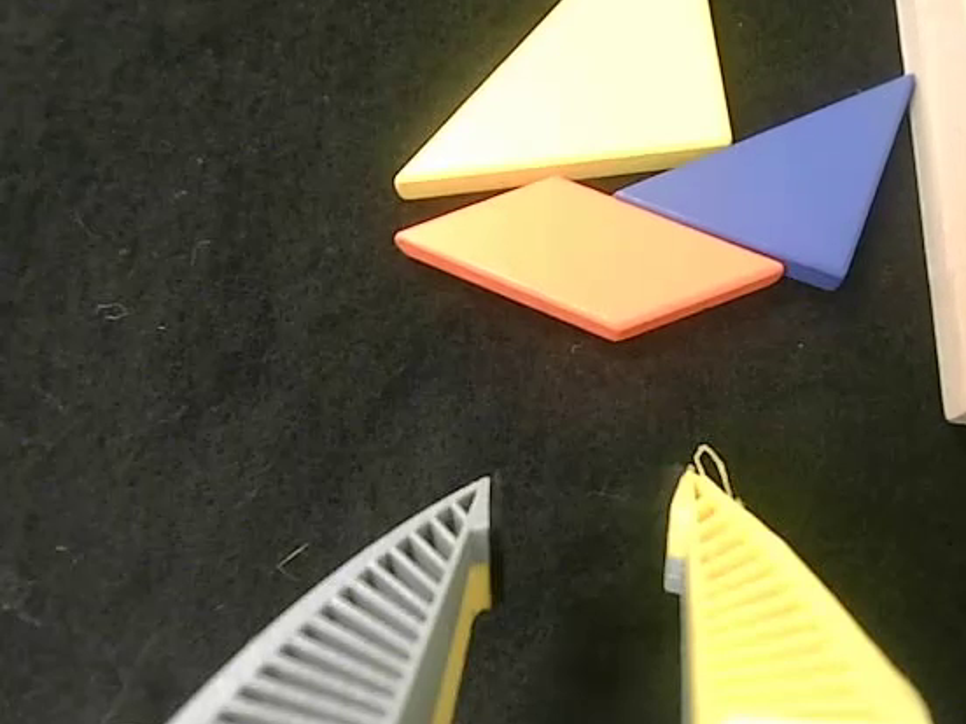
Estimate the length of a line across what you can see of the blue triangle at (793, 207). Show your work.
Real size ≈ 3.5 cm
Opposite edges: (763, 134), (826, 288)
Apparent size = √((826 − 763)² + (288 − 134)²) = 166 px
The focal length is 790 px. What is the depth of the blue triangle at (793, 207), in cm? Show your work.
Distance from the camera = focal length × real size ÷ apparent size = 790 × 3.5 ÷ 166 = 16.7 cm
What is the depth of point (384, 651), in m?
0.095
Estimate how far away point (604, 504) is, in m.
0.148
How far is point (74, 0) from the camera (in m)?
0.185
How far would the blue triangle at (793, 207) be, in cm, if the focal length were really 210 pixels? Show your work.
Distance from the camera = focal length × real size ÷ apparent size = 210 × 3.5 ÷ 166 = 4.4 cm
